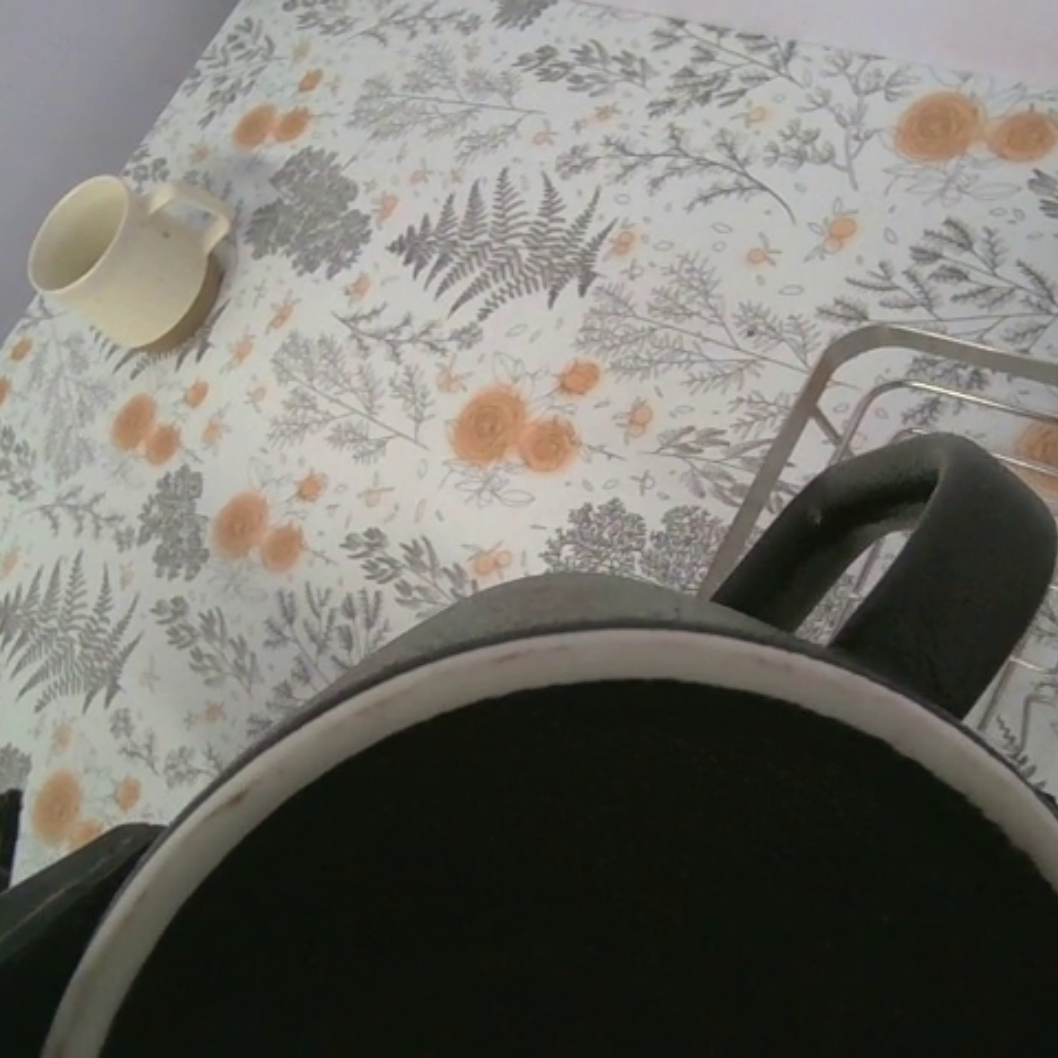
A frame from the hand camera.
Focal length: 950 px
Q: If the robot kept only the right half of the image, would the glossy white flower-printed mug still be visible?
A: no
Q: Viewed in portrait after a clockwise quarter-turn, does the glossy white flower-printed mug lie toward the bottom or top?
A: top
